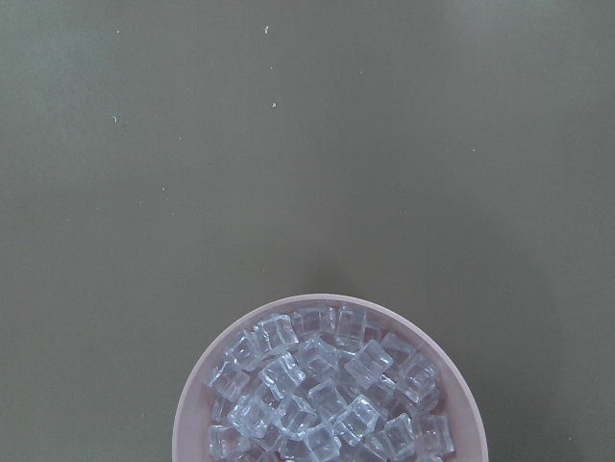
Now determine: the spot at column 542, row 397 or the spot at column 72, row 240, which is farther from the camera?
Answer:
the spot at column 72, row 240
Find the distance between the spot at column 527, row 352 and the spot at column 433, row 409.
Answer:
about 98 mm
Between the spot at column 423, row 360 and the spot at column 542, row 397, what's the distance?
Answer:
about 119 mm
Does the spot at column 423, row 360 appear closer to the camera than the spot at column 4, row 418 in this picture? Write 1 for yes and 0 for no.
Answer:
1
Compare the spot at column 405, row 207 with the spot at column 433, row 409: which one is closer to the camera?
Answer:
the spot at column 433, row 409
